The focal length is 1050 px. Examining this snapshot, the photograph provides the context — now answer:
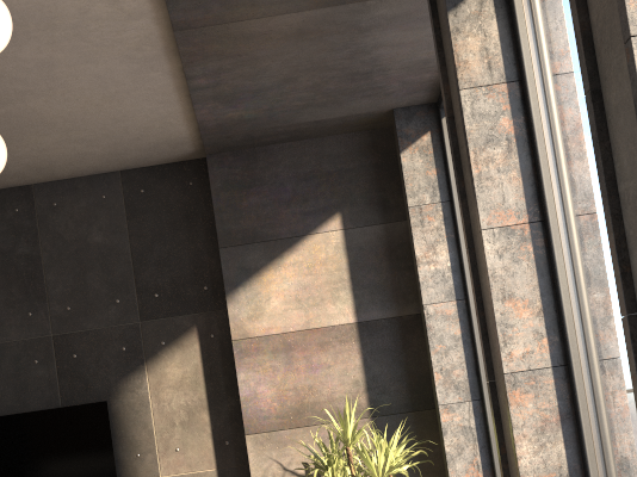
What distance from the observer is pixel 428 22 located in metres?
5.44

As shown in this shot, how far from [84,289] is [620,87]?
4698 millimetres

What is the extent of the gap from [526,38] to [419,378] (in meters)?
2.59

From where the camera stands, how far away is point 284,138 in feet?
22.3

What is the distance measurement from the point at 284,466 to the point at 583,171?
3.12 m

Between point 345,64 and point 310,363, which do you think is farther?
point 310,363

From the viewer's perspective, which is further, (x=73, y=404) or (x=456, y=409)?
(x=73, y=404)

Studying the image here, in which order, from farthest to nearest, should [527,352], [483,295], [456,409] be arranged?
1. [456,409]
2. [483,295]
3. [527,352]

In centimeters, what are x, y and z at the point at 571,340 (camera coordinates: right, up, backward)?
(101, -41, -432)

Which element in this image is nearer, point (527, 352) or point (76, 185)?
point (527, 352)

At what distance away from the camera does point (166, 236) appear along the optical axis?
6.93 meters

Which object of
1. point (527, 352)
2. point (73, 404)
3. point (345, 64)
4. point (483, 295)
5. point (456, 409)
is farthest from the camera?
point (73, 404)

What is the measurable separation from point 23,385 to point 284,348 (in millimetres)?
1731

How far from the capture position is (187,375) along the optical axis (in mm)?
6728

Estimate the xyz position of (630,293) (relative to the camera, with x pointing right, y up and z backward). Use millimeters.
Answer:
(804, -149, -2814)

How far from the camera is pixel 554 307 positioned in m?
4.41

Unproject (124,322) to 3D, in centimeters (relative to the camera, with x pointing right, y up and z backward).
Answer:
(-126, -54, -679)

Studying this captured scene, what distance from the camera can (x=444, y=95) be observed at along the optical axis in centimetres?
495

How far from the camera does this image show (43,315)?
6793 millimetres

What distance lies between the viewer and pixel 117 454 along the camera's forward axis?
660cm

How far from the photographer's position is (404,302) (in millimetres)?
6673

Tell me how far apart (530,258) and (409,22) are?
1.53 meters

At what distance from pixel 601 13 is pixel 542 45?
61.2 inches
